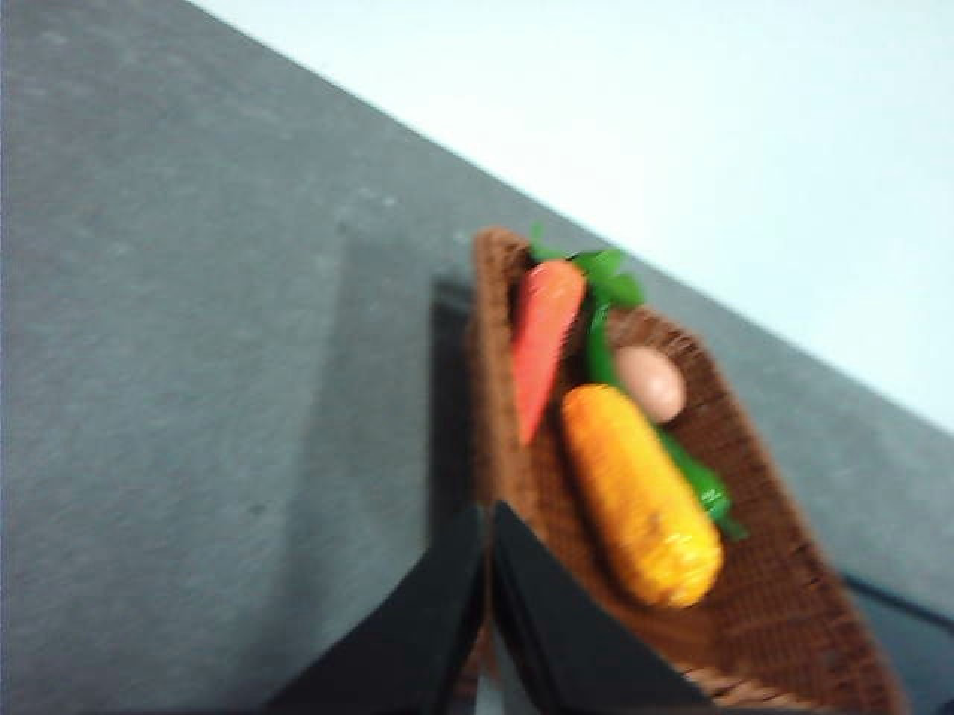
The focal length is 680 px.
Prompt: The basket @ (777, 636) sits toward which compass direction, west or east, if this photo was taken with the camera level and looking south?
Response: West.

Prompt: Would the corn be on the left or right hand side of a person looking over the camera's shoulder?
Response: Right.

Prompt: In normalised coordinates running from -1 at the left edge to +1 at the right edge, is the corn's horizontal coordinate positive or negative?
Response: Positive.

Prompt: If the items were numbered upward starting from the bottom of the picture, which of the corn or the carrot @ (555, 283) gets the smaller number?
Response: The corn.

